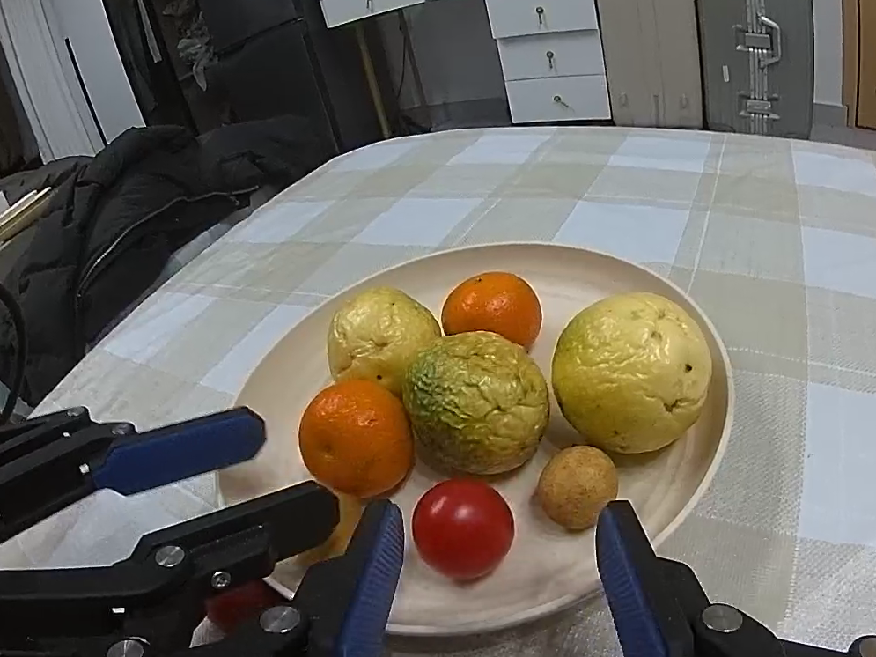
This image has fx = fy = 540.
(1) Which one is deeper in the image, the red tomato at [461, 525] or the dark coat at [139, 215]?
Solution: dark coat
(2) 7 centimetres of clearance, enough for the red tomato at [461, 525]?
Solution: Yes
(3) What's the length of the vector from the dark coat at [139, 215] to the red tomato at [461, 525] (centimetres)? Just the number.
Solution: 74.1
